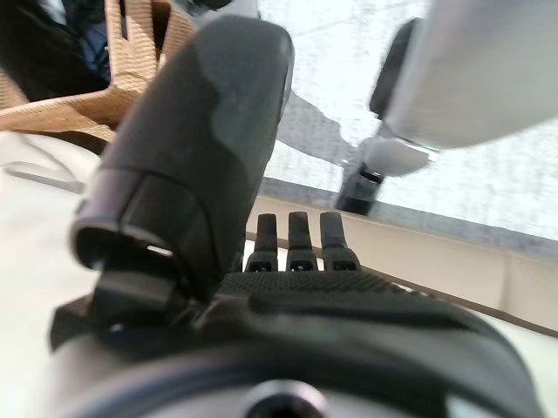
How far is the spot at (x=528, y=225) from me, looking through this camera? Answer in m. Looks like 0.531 m.
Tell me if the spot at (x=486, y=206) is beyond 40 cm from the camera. yes
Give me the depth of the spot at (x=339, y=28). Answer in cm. It's 55.9 cm away.
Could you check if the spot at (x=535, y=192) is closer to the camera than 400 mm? no
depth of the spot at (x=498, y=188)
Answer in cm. It's roughly 53.6 cm from the lens.
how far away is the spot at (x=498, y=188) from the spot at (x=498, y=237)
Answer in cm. Around 10.2 cm, point to point.
